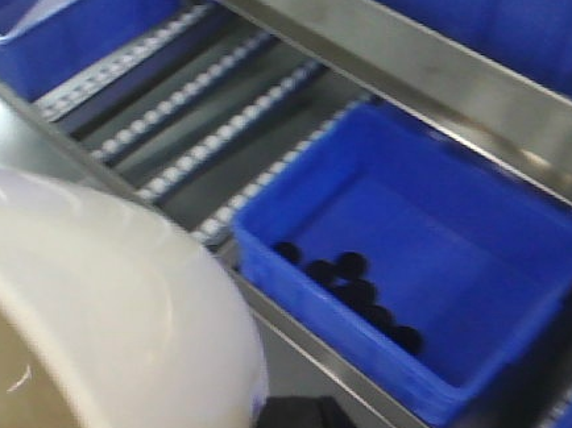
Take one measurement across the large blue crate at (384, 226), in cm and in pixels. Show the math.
True size: about 42.5 cm
Edge pixels: (298, 158), (531, 342)
Size in the image = sqrt((531 - 298)^2 + (342 - 158)^2) = 297 px
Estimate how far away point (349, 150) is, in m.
1.091
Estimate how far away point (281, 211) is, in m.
1.043
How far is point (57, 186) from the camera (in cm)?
12.2
